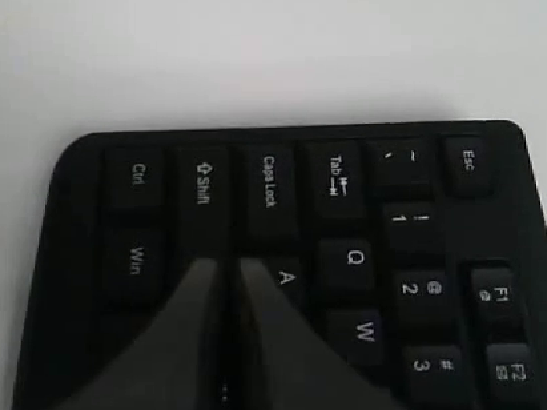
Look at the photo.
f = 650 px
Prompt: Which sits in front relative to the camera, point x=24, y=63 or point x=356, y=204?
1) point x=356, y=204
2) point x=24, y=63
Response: 1) point x=356, y=204

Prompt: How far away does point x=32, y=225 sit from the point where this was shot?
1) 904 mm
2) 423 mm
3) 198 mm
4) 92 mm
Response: 3) 198 mm

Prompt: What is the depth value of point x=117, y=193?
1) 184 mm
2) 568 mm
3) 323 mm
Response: 1) 184 mm

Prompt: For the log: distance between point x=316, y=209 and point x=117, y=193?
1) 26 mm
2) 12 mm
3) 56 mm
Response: 3) 56 mm

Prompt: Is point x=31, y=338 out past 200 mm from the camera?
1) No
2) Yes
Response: 1) No

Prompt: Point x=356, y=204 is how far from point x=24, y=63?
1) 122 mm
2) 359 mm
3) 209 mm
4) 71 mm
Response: 1) 122 mm

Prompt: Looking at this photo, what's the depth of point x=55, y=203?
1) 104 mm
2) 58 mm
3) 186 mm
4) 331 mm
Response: 3) 186 mm

